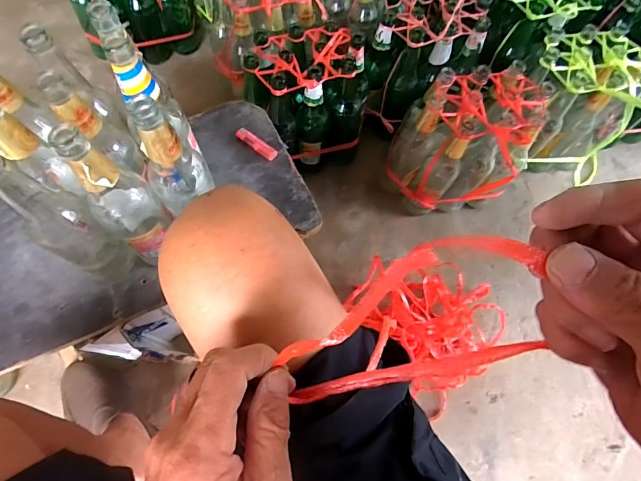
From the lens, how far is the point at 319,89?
0.72 meters

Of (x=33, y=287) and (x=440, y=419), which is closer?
(x=33, y=287)

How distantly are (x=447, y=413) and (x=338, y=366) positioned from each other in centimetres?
57.2

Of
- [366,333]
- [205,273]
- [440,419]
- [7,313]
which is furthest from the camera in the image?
[440,419]

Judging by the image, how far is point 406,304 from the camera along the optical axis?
734 millimetres

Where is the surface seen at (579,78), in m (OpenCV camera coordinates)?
(0.501, -0.313, 0.765)

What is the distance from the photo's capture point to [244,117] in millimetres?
686

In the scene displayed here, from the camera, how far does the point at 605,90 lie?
0.76 meters

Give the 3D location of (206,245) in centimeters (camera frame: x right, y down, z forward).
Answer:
(-7.8, 0.3, 26.1)

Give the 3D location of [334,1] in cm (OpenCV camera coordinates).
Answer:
(3.3, -58.9, 95.5)

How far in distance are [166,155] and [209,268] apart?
0.654ft

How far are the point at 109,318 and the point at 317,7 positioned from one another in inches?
29.50

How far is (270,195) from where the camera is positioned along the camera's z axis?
640 mm

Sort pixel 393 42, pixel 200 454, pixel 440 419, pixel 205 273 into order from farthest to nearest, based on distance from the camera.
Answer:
pixel 393 42
pixel 440 419
pixel 205 273
pixel 200 454

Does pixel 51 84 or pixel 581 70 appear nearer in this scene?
pixel 51 84

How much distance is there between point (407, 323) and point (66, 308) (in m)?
0.56

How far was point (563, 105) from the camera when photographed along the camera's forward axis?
838 mm

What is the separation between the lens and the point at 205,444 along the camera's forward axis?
7.14 inches

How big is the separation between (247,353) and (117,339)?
452 millimetres

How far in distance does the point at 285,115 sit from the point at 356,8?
0.39m

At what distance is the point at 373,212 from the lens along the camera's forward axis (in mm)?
896

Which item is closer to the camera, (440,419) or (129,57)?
(129,57)

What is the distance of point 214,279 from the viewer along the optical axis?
0.848 feet
